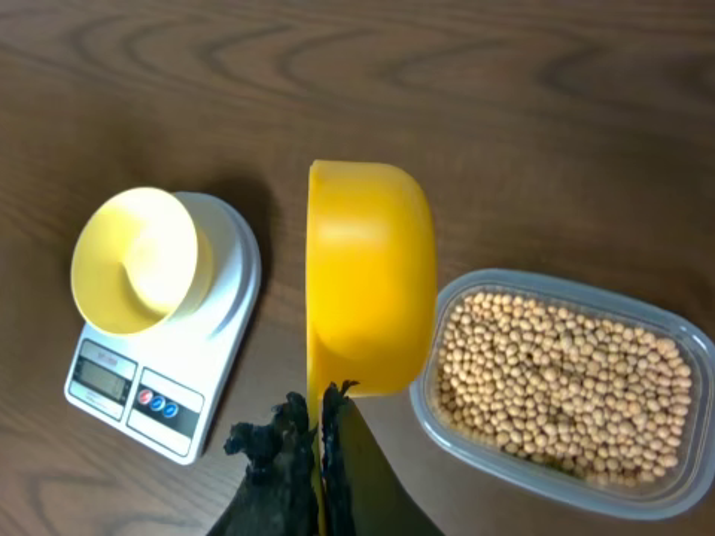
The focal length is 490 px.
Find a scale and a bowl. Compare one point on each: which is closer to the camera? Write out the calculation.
Scale: at (146, 380), depth ~ 42.0 cm
Bowl: at (659, 499), depth ~ 25.1 cm
Depths: 25.1 < 42.0
Answer: bowl
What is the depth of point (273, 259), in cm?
43.1
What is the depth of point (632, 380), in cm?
28.0
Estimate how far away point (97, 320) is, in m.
0.38
